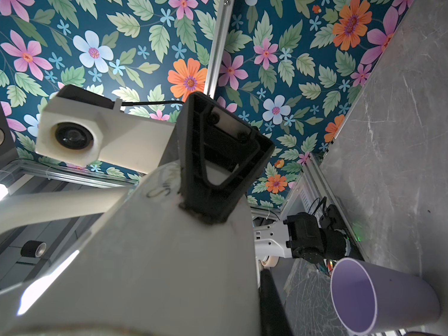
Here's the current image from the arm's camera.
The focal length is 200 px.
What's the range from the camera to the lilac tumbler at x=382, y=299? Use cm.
Approximately 24.8 centimetres.
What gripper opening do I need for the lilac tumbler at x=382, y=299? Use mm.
Approximately 83 millimetres.
